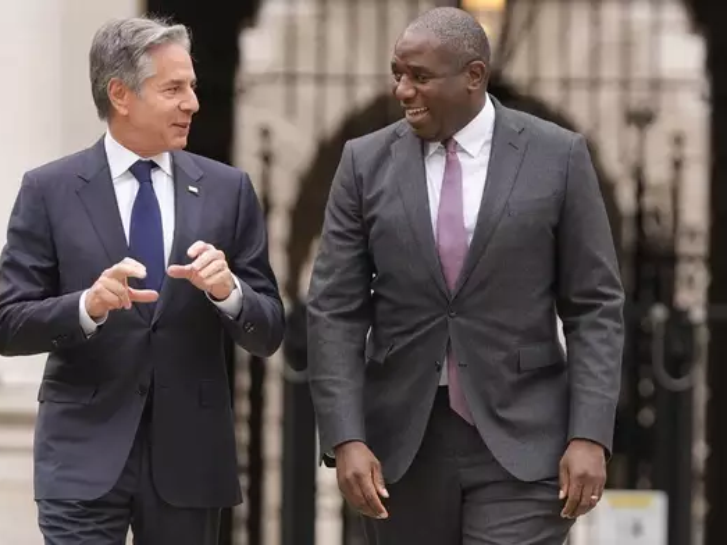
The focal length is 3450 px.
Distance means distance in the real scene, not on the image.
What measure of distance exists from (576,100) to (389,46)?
3.96 metres

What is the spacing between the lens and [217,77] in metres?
17.0

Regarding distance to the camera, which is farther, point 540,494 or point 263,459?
point 263,459

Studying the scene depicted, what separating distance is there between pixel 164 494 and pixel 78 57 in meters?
5.40

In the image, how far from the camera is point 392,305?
309 inches

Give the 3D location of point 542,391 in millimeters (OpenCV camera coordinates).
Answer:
(407, 270, 7833)

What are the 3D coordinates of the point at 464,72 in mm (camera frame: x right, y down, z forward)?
(226, -445, 7694)

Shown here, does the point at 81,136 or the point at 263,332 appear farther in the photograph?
the point at 81,136

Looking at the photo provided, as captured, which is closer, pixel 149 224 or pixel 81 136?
pixel 149 224

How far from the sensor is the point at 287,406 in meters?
14.9

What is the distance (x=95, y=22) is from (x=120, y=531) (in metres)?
5.52

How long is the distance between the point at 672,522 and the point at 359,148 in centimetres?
738

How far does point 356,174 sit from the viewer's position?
26.1 ft

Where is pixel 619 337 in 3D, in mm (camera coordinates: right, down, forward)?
(579, 146, 7822)

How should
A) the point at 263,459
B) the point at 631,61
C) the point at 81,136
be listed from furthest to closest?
the point at 631,61
the point at 263,459
the point at 81,136

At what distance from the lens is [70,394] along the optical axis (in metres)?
7.70

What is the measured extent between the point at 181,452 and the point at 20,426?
4.93 metres

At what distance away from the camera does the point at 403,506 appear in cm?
784

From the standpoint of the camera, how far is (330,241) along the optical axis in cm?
789

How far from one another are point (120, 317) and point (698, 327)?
25.2ft

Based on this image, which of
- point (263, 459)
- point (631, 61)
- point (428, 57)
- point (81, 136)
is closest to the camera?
point (428, 57)

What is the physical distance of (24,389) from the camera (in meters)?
12.6

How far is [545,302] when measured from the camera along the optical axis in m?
7.83
